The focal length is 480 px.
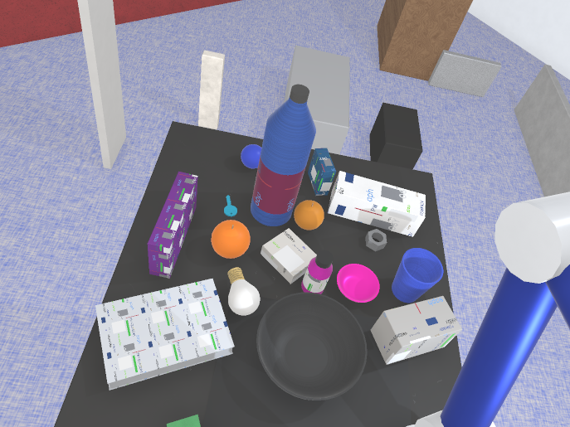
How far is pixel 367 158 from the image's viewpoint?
2570mm

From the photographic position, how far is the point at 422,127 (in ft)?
9.29

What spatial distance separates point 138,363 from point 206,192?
38.7 centimetres

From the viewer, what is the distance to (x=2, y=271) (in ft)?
5.98

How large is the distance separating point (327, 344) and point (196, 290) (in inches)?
9.65

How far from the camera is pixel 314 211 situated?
37.74 inches

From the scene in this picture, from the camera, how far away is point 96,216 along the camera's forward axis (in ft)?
6.70

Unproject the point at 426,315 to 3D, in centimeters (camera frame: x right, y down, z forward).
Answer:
(24.5, 17.6, 82.6)

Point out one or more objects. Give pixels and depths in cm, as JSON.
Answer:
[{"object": "ball", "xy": [250, 156], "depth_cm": 103.9}, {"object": "cup", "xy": [420, 270], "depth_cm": 93.1}, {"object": "bottle", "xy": [283, 159], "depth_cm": 83.9}, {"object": "bulb", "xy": [241, 293], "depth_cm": 81.7}]

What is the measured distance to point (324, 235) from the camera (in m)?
1.00

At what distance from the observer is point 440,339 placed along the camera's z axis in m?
0.83

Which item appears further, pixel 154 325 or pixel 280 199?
pixel 280 199

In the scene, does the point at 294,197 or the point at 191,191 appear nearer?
the point at 191,191

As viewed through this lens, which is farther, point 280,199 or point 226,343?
point 280,199

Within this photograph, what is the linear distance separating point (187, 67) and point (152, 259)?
7.166ft

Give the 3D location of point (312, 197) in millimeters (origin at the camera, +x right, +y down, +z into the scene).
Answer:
(60, -35, 1056)

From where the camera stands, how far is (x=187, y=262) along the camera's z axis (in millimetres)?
901

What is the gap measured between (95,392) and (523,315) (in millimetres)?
605
